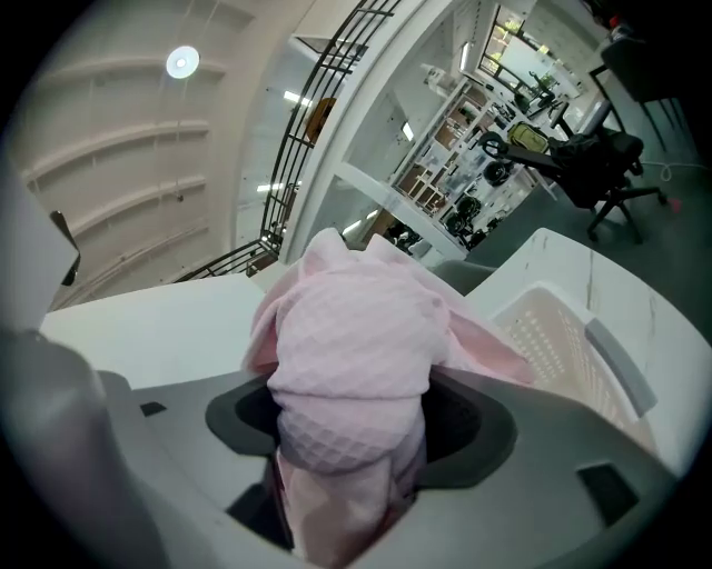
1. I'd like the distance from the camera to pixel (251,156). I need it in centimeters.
376.7 centimeters.
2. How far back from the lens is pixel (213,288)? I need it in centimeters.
120.1 centimeters.
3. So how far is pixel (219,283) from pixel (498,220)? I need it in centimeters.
340.0 centimeters.
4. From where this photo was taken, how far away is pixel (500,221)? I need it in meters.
1.824 meters.
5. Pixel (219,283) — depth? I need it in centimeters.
127.2 centimeters.
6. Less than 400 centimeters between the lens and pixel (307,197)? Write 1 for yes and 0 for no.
1
